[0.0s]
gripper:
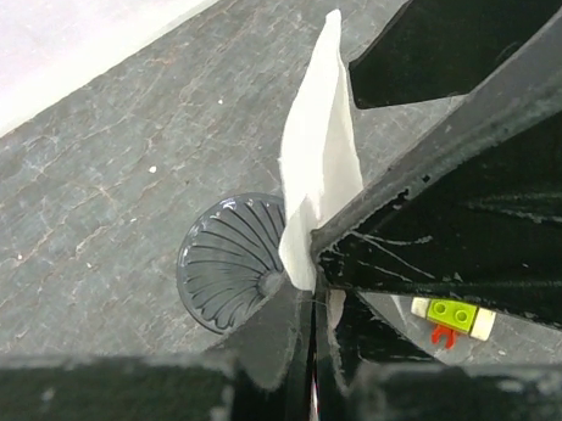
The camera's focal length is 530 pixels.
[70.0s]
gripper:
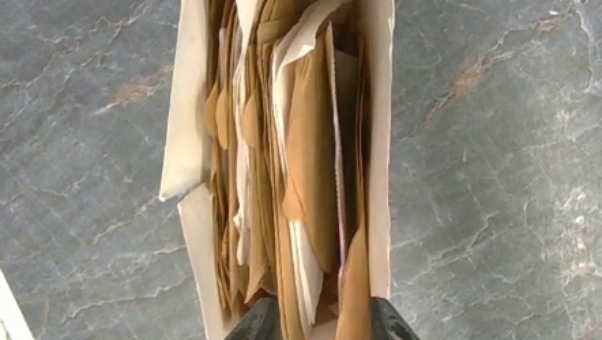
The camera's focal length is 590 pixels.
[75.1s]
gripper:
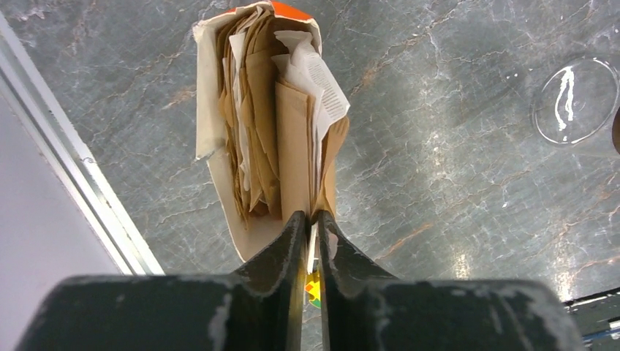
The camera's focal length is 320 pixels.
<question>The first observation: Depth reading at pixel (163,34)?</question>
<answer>60.7 cm</answer>
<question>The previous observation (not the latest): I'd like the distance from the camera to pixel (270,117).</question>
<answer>18.0 cm</answer>
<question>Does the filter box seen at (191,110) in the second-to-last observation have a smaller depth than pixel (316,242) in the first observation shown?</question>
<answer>no</answer>
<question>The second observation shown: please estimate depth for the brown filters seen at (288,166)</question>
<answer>18.0 cm</answer>
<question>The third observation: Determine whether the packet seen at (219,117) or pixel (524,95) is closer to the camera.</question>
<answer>the packet seen at (219,117)</answer>
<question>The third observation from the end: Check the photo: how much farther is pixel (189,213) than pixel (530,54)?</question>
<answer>45.3 cm</answer>
